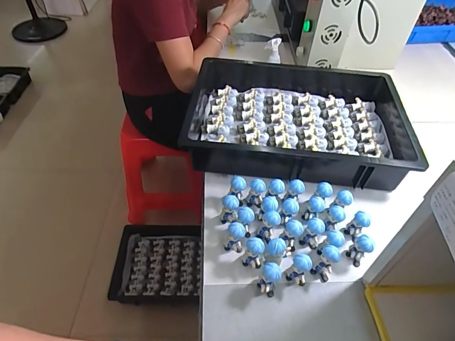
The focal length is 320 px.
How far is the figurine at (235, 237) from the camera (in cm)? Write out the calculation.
Opposite edges: (235, 221), (229, 251)
Physical size ≈ 4.9 cm
Size in the image = √((235 − 229)² + (251 − 221)²) = 31 px
Distance = focal length × physical size ÷ size in the image = 320 × 4.9 ÷ 31 = 50.6 cm
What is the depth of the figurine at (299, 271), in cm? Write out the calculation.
Opposite edges: (302, 253), (289, 281)
Physical size ≈ 4.6 cm
Size in the image = √((302 − 289)² + (281 − 253)²) = 31 px
Distance = focal length × physical size ÷ size in the image = 320 × 4.6 ÷ 31 = 47.5 cm
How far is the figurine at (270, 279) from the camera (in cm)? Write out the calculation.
Opposite edges: (274, 262), (264, 293)
Physical size ≈ 4.8 cm
Size in the image = √((274 − 264)² + (293 − 262)²) = 33 px
Distance = focal length × physical size ÷ size in the image = 320 × 4.8 ÷ 33 = 46.5 cm
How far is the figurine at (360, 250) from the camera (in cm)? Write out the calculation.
Opposite edges: (373, 240), (352, 263)
Physical size ≈ 5.0 cm
Size in the image = √((373 − 352)² + (263 − 240)²) = 31 px
Distance = focal length × physical size ÷ size in the image = 320 × 5.0 ÷ 31 = 51.6 cm
